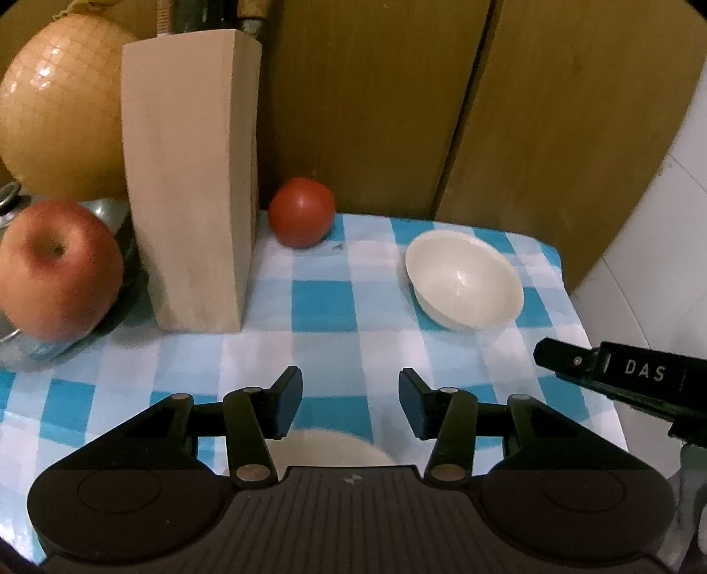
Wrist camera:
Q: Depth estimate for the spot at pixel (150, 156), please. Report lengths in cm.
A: around 15.4cm
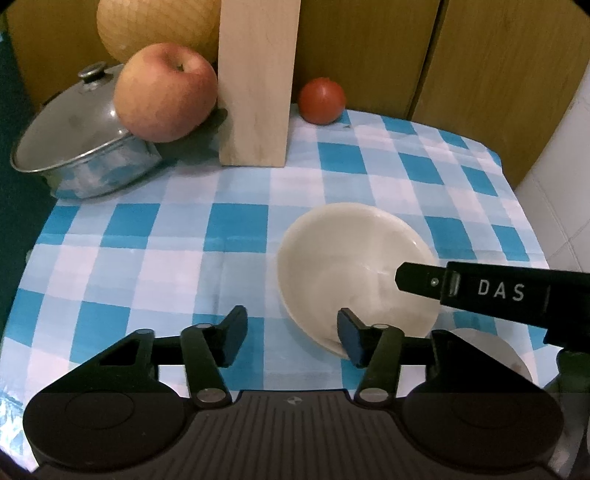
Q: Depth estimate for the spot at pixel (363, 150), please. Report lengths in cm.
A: around 32.9cm
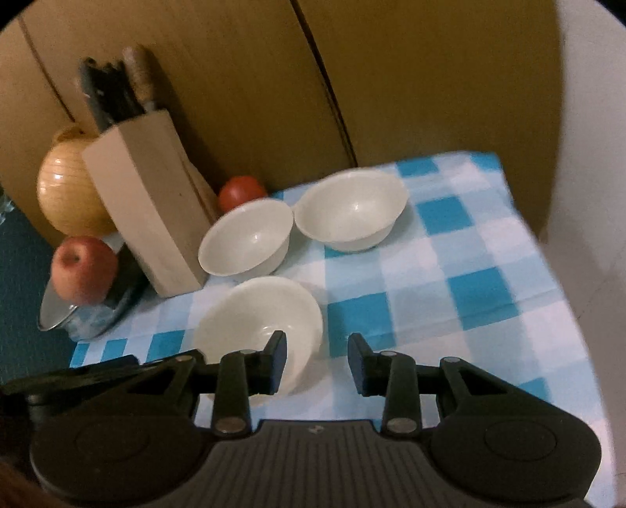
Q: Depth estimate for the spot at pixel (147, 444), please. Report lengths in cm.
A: around 4.4cm
